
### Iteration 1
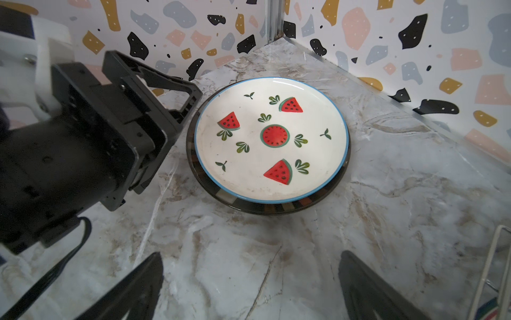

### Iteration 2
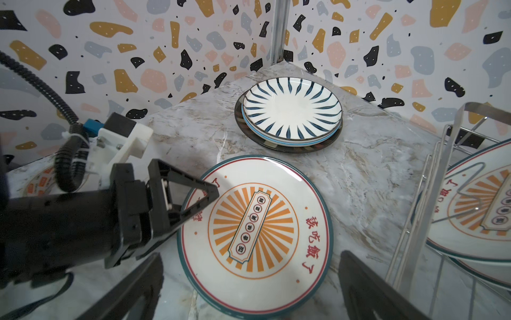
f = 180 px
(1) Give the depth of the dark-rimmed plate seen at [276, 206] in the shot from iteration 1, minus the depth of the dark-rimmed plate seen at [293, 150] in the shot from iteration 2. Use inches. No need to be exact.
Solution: -5 inches
